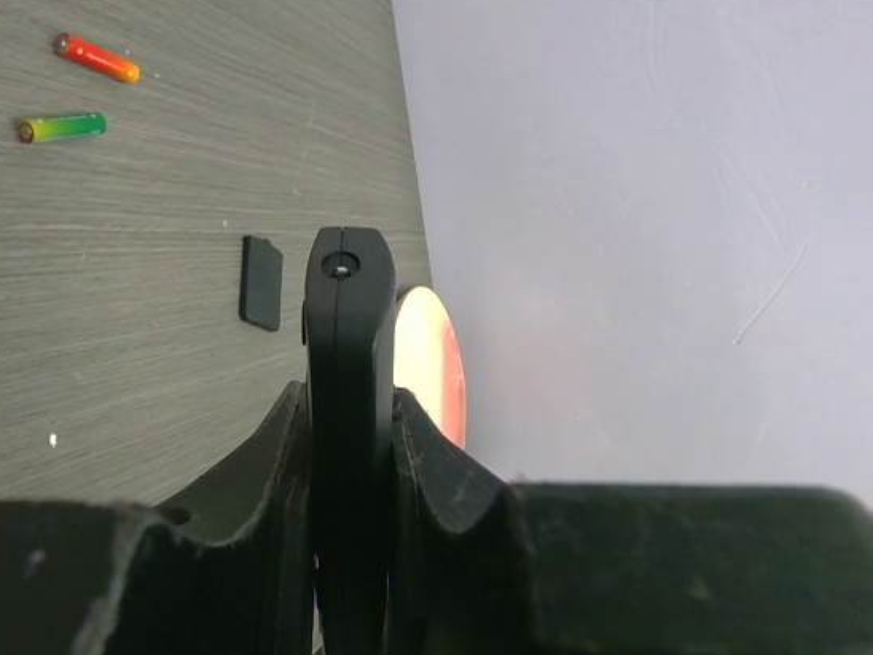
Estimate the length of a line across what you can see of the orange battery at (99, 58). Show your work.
Actual span ≈ 4.2 cm
Edge pixels: (55, 40), (139, 75)
Apparent span = √((139 - 55)² + (75 - 40)²) = 91 px
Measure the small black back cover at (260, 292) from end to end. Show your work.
Actual span ≈ 5.8 cm
Edge pixels: (259, 325), (263, 239)
Apparent span = √((263 - 259)² + (325 - 239)²) = 86 px
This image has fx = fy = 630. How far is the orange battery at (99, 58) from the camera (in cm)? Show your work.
Depth = focal length · actual span / apparent span = 630 · 4.2 / 91 = 29.1 cm
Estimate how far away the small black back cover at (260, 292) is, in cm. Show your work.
Depth = focal length · actual span / apparent span = 630 · 5.8 / 86 = 42.5 cm
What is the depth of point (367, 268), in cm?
10.1
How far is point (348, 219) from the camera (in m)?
0.543
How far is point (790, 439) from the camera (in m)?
0.635
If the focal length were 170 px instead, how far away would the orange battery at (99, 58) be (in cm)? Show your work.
Depth = focal length · actual span / apparent span = 170 · 4.2 / 91 = 7.8 cm
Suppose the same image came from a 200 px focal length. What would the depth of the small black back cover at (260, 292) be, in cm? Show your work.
Depth = focal length · actual span / apparent span = 200 · 5.8 / 86 = 13.5 cm
